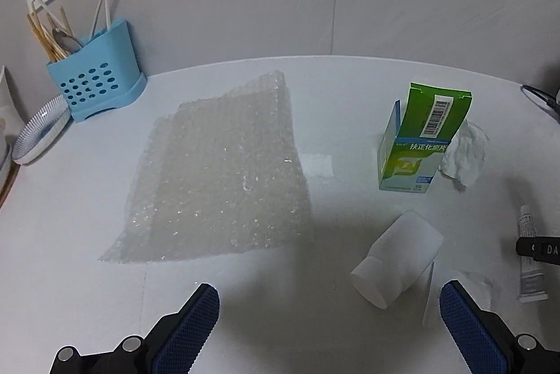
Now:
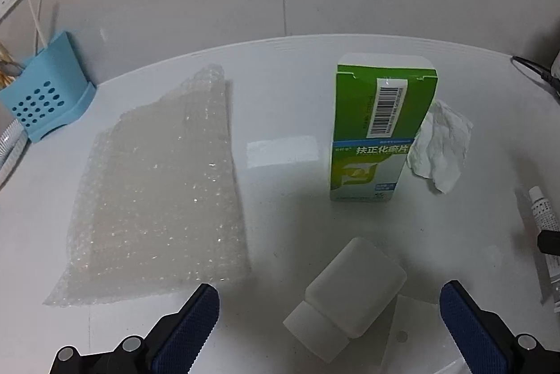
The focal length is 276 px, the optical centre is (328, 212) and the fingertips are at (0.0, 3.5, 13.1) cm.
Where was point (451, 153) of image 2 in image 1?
[473, 157]
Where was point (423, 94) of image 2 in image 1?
[461, 108]
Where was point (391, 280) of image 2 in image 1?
[432, 248]
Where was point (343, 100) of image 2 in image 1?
[411, 107]
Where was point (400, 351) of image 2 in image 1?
[435, 313]
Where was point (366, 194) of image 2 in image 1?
[408, 185]
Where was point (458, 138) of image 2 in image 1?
[479, 146]
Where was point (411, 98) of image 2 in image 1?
[453, 111]
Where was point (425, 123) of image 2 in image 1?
[453, 135]
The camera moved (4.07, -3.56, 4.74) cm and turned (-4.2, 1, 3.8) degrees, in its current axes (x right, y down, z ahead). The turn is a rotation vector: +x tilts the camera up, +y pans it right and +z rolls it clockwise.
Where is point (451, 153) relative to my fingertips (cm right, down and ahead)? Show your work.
In image 1: (473, 157)
Lens distortion: too large to triangulate
Depth ≈ 19.0 cm
Right of the camera ≈ 9.3 cm
Down from the camera ≈ -4.5 cm
From the fingertips = (right, down, depth) - fingertips = (9.3, -4.5, 19.0) - (0.0, 3.5, 13.1) = (9.3, -8.0, 5.9) cm
Between the fingers? no
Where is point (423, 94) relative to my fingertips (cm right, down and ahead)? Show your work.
In image 1: (461, 108)
Lens distortion: too large to triangulate
Depth ≈ 11.5 cm
Right of the camera ≈ 4.5 cm
Down from the camera ≈ -5.5 cm
From the fingertips = (right, down, depth) - fingertips = (4.5, -5.5, 11.5) - (0.0, 3.5, 13.1) = (4.5, -9.0, -1.6) cm
Between the fingers? no
